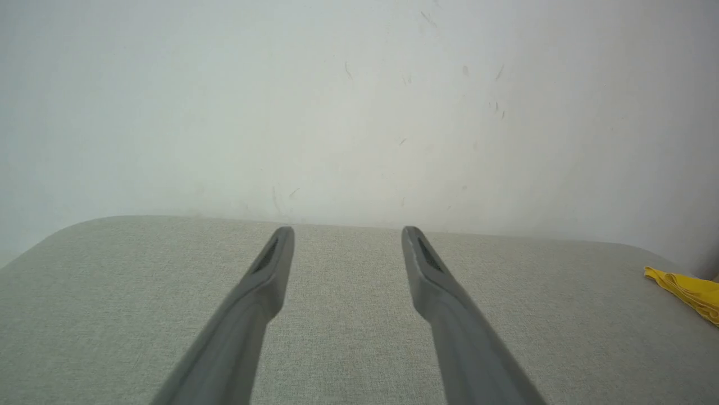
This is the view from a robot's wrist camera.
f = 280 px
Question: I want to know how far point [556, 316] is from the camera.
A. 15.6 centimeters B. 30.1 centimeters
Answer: B

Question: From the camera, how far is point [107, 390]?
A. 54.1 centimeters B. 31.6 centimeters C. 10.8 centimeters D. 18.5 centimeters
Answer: D

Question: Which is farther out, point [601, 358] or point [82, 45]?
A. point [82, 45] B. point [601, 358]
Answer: A

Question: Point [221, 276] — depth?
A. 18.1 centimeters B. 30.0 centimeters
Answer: B

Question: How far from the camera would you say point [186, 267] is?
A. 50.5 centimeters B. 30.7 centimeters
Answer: B

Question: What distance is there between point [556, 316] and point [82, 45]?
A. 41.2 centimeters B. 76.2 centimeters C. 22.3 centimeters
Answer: B

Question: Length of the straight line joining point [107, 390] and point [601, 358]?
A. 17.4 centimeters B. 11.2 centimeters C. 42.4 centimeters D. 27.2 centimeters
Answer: C

